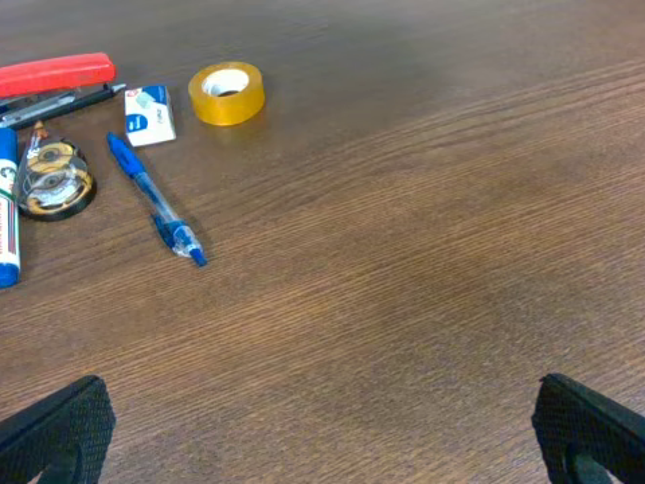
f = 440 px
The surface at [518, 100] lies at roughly 32.8 centimetres from the camera.
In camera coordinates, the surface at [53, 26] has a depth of 43.0 centimetres.
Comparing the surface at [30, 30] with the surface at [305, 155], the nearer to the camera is the surface at [305, 155].
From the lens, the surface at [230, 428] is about 19.8 centimetres away.
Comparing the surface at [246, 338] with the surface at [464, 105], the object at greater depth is the surface at [464, 105].
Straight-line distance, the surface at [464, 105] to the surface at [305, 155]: 12.8 centimetres.
